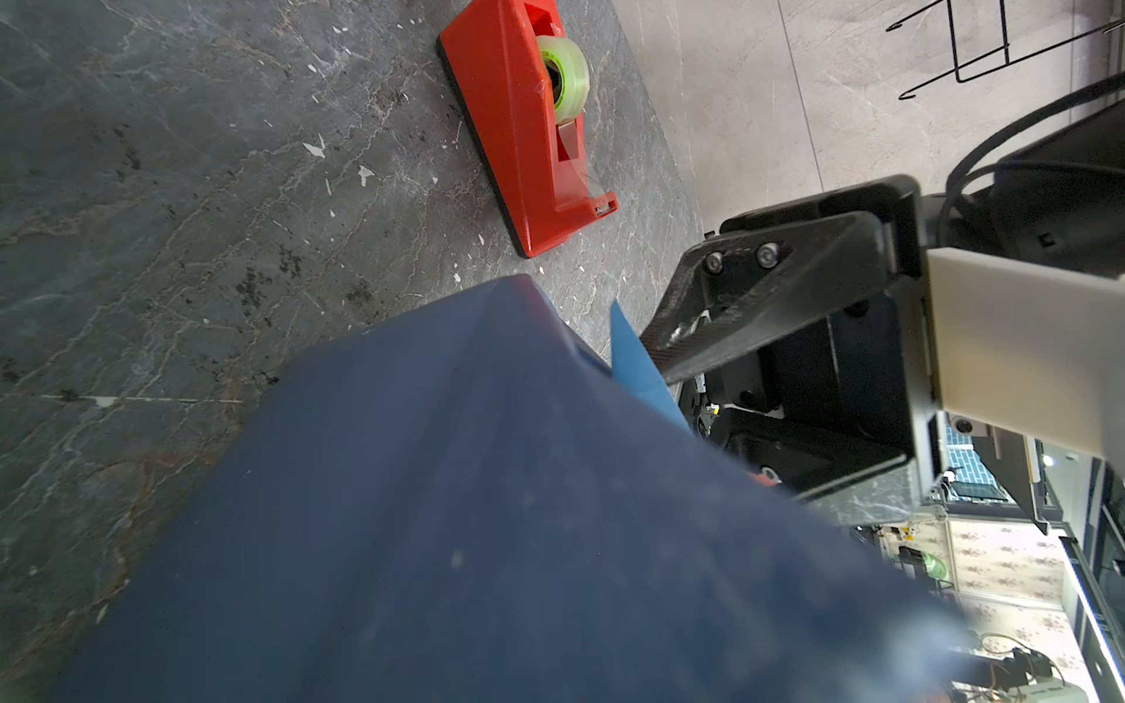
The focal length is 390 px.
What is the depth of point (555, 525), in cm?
6.7
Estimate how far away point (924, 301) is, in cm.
11.6
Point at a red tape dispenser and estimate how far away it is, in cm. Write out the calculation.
Pixel: (534, 140)
Endpoints: (477, 139), (588, 96)
Span in pixels = √((588 - 477)² + (139 - 96)²) = 119 px
True span ≈ 8.0 cm
Depth = focal length × true span / span in pixels = 390 × 8.0 / 119 = 26.2 cm
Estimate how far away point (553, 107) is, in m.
0.254
